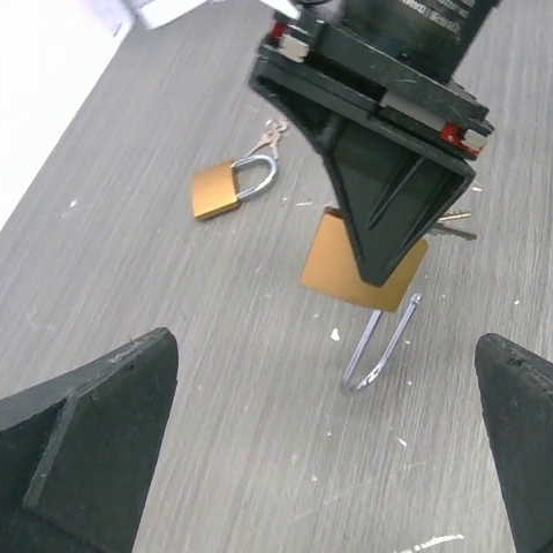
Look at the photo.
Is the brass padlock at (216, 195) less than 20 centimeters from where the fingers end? no
